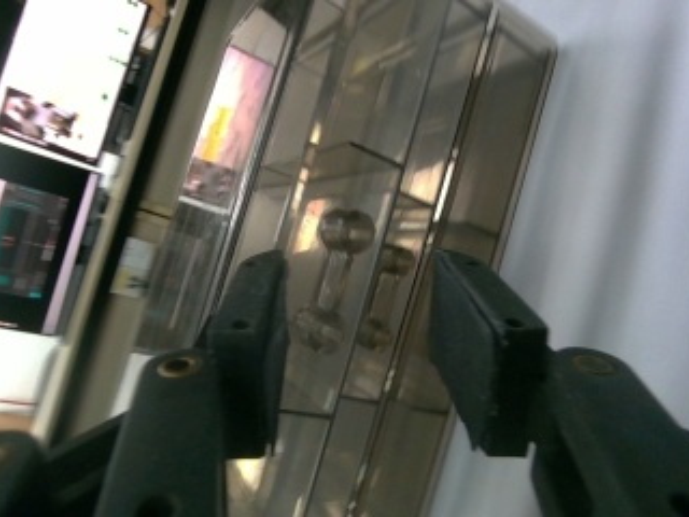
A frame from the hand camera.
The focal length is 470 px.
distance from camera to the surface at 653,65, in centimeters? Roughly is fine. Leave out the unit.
16

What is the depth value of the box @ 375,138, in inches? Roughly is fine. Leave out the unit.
6

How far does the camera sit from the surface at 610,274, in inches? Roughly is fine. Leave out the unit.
6

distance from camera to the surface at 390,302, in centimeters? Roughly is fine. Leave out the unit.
16

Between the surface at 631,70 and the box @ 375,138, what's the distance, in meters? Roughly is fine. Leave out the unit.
0.09

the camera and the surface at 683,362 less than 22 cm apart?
Yes.

